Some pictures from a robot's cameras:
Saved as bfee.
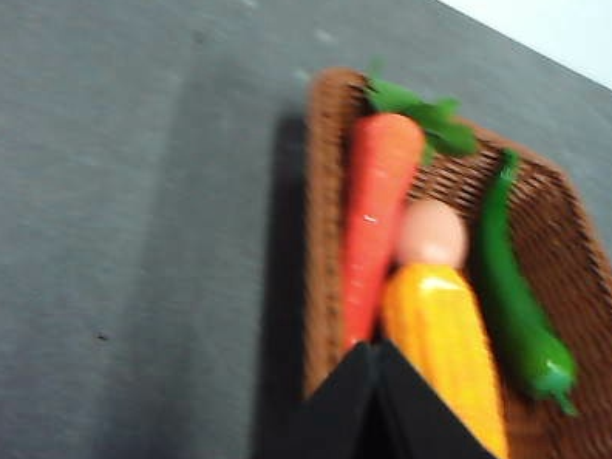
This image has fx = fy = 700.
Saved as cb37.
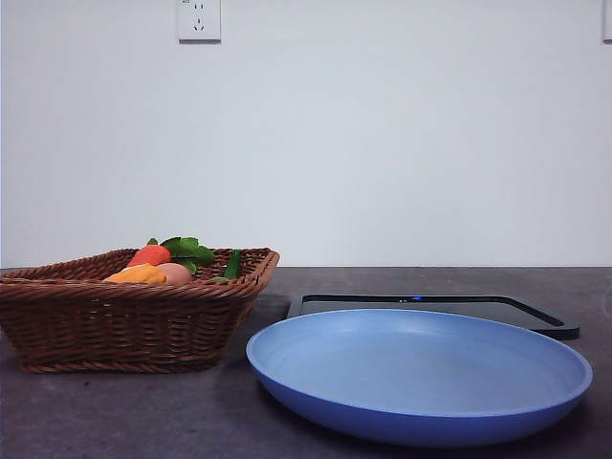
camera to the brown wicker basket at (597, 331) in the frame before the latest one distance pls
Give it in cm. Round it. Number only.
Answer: 38
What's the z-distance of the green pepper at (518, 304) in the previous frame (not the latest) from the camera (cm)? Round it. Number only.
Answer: 38
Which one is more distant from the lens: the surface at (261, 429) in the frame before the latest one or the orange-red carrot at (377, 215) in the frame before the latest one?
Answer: orange-red carrot at (377, 215) in the frame before the latest one
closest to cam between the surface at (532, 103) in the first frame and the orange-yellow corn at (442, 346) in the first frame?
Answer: orange-yellow corn at (442, 346) in the first frame
